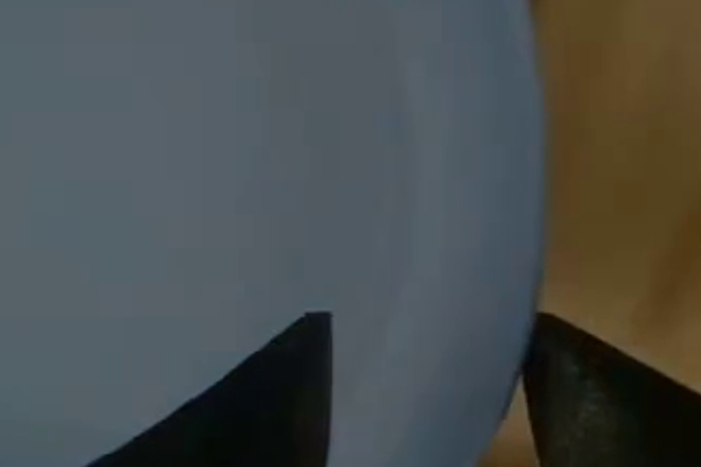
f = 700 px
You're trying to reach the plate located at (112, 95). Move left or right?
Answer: The plate located at (112, 95)? left.
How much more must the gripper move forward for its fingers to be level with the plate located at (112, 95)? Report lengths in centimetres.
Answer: 3.6 cm.
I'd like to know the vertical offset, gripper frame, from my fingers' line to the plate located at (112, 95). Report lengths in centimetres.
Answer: It's 3.4 cm up.
